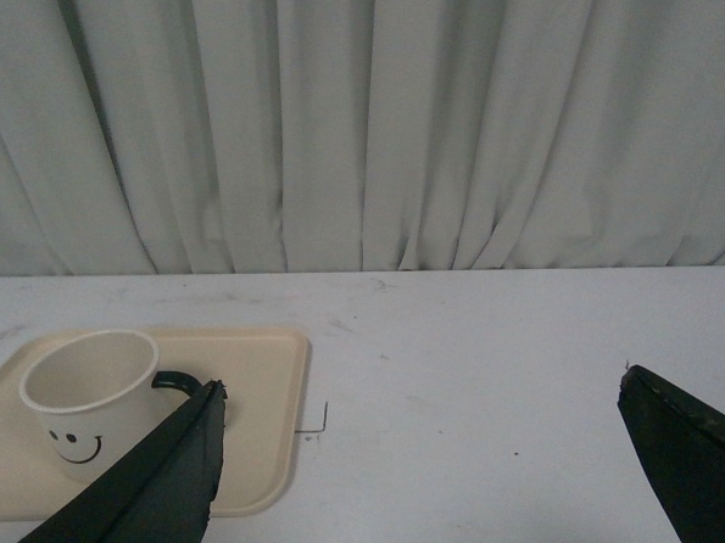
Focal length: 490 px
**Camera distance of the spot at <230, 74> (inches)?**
~19.5 in.

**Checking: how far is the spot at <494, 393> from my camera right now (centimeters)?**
~46.3 cm.

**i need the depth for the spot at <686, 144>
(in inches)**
~21.4 in.

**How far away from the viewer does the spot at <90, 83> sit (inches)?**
~20.5 in.

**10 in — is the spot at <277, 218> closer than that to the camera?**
No.

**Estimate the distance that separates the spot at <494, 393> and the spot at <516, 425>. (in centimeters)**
~4.1 cm.

